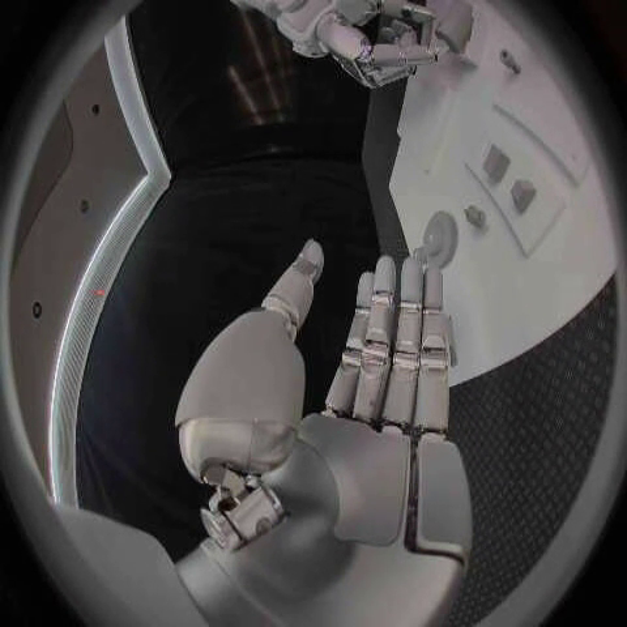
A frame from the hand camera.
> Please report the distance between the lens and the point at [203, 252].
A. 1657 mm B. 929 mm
B. 929 mm
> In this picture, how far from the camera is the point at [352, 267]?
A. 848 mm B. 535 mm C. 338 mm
A. 848 mm
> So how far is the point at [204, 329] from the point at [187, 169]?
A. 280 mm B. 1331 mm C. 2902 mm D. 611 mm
B. 1331 mm
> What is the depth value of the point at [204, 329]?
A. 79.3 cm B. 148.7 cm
A. 79.3 cm
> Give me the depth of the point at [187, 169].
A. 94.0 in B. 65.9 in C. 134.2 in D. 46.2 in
D. 46.2 in
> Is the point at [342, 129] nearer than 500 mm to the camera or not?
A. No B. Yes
A. No
